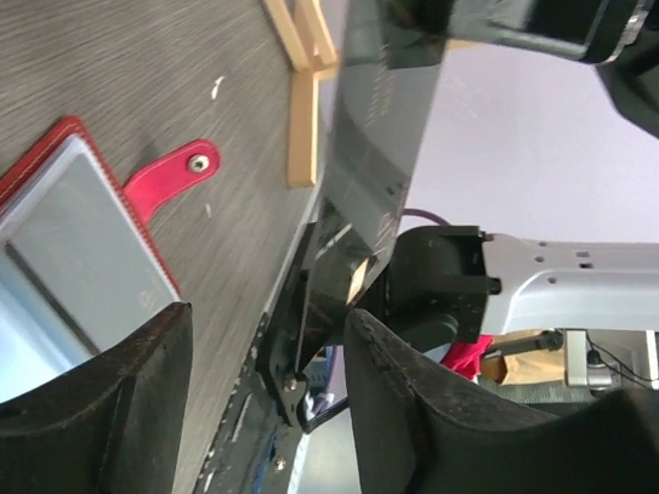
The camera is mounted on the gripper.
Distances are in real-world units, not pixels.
Straight-line distance, point <550, 372> to point <153, 58>?

1.403 m

Depth of point <153, 58> from the viewer?

0.268 m

Say the depth of point <96, 299>.

0.182 m

Pick the farther one: point <6, 68> or point <501, 130>.

Point <501, 130>

Depth reading at point <658, 222>?

0.690 m

